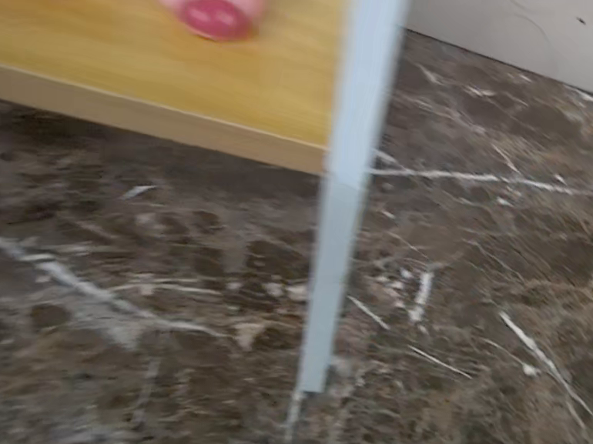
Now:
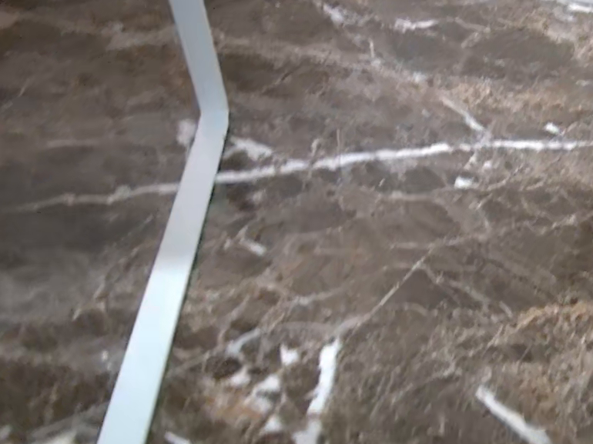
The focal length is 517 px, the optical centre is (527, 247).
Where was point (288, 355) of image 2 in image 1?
[405, 273]
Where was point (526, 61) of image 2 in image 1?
[548, 130]
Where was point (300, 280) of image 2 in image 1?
[411, 236]
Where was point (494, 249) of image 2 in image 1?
[517, 243]
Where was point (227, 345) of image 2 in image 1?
[375, 261]
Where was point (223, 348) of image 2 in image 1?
[374, 262]
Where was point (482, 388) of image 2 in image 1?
[503, 312]
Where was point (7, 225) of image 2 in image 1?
[263, 175]
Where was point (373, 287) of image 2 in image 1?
[449, 249]
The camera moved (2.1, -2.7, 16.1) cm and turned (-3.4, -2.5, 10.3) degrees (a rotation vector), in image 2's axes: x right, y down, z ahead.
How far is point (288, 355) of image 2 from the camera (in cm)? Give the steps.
In image 1: (405, 273)
Lens distortion: small, but non-square pixels can throw off triangulation
Depth ≈ 18.1 cm
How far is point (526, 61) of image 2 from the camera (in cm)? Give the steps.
In image 1: (548, 130)
Lens distortion: small, but non-square pixels can throw off triangulation
Depth ≈ 33.5 cm
